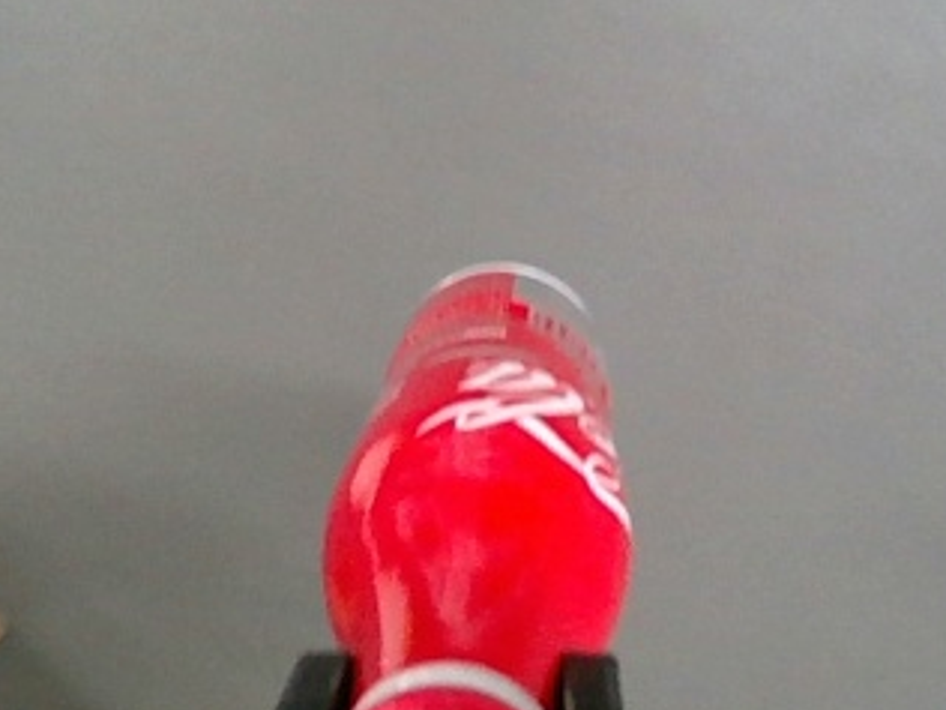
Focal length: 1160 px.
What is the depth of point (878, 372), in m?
0.57
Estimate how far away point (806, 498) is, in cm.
58.0
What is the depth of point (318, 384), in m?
0.59
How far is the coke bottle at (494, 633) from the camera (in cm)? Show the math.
Physical size ≈ 3.7 cm
Edge pixels: (335, 631), (613, 636)
Size in the image = √((613 - 335)² + (636 - 631)²) = 278 px
Distance from the camera = focal length · physical size / size in the image = 1160 · 3.7 / 278 = 15.4 cm
